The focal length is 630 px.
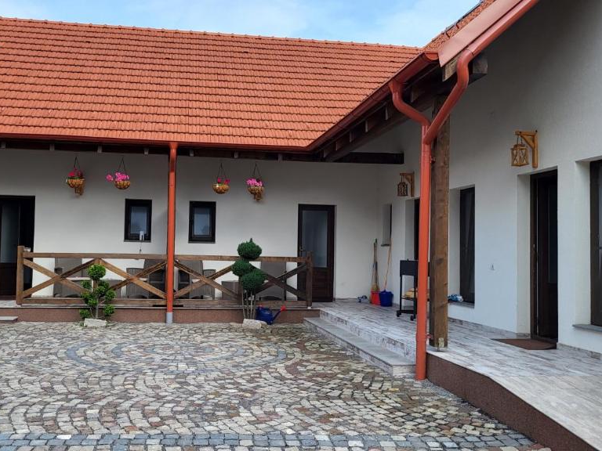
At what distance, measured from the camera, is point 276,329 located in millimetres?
9860

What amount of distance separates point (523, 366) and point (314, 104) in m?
7.69

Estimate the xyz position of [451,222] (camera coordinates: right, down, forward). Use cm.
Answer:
(212, -4, 904)

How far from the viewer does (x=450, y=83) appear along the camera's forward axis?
241 inches

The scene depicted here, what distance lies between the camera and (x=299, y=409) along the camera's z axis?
5194mm

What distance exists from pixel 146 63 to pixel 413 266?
7.37m

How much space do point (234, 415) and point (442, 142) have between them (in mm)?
3355

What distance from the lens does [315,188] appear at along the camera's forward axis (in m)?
12.1

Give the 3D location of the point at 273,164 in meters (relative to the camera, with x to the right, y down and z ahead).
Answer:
(-0.52, -1.17, 12.00)

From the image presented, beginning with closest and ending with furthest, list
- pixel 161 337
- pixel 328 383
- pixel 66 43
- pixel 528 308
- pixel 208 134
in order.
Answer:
1. pixel 328 383
2. pixel 528 308
3. pixel 161 337
4. pixel 208 134
5. pixel 66 43

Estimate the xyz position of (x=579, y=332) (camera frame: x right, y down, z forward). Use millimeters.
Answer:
(2706, 1041, 6280)

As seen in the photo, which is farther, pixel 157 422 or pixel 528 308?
pixel 528 308

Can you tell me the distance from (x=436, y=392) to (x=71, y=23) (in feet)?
39.3

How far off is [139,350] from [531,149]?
203 inches

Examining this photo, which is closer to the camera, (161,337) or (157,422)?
(157,422)

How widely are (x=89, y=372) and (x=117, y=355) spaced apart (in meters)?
0.94

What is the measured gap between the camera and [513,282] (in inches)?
292

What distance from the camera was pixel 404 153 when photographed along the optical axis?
1114 centimetres

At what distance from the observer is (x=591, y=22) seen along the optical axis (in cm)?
625

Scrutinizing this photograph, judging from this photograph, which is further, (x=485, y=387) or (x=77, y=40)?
(x=77, y=40)

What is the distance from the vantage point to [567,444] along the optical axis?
3979 mm

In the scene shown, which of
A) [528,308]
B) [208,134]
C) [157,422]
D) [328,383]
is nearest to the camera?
[157,422]

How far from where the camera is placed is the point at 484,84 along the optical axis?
8.00 m
